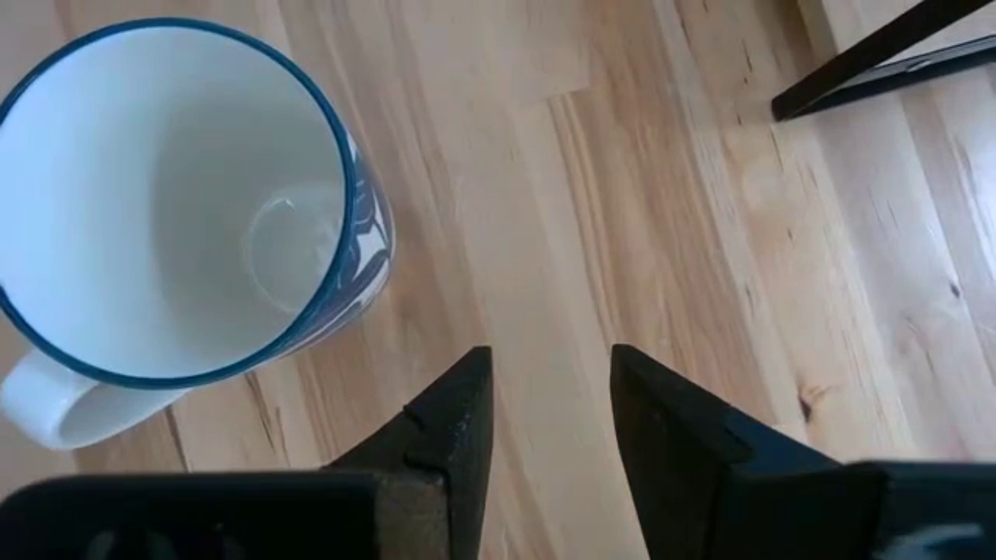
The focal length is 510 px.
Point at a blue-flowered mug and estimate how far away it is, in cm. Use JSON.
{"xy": [173, 204], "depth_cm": 16.2}
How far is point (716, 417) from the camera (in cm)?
7.2
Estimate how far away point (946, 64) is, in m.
0.23
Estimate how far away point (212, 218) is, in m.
0.19
